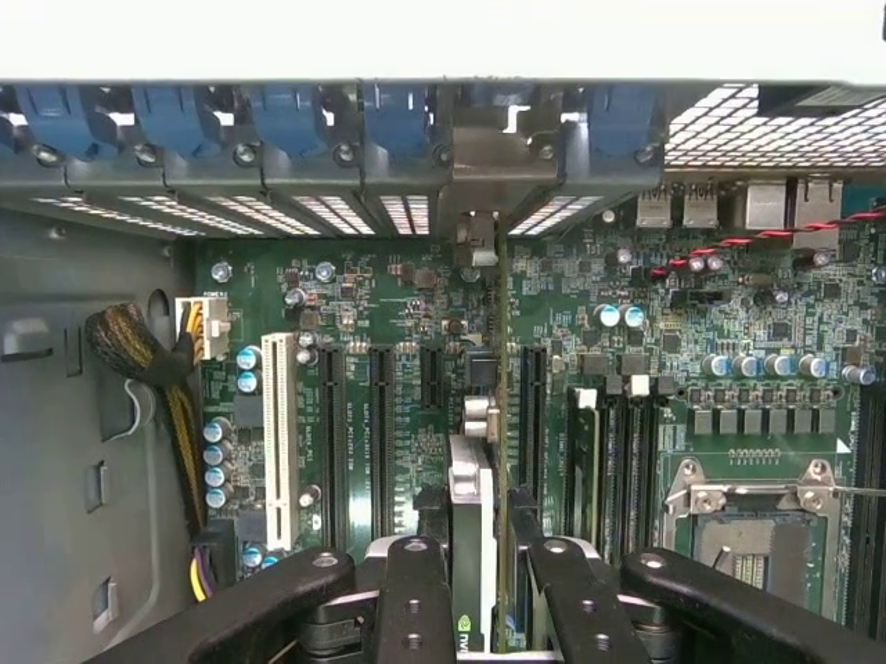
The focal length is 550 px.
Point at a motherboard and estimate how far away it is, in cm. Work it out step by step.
Pixel: (684, 404)
Edges: (203, 373), (860, 423)
Span in the image = sqrt((860 - 203)**2 + (423 - 373)**2) = 659 px
True span ~ 27.7 cm
Distance from the camera = focal length * true span / span in the image = 550 * 27.7 / 659 = 23.1 cm
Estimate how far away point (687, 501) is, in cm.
22.9
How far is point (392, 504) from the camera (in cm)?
22.8
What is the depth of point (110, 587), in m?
0.175
